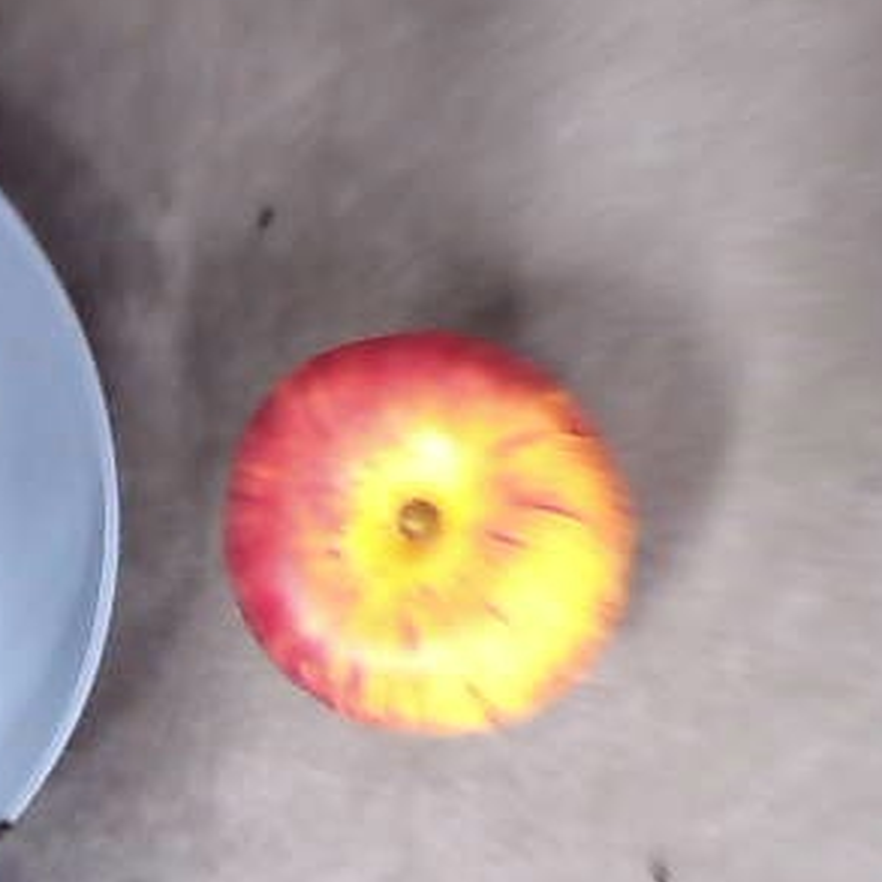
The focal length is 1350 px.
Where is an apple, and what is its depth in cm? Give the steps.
Location: (428, 519)
Opposite edges: (227, 532), (633, 532)
Size in the image = 633 − 227 = 406 px
True size ≈ 7.3 cm
Depth = focal length × true size / size in the image = 1350 × 7.3 / 406 = 24.3 cm
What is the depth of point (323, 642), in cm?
23.7
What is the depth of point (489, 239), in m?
0.29
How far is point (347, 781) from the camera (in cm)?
30.7
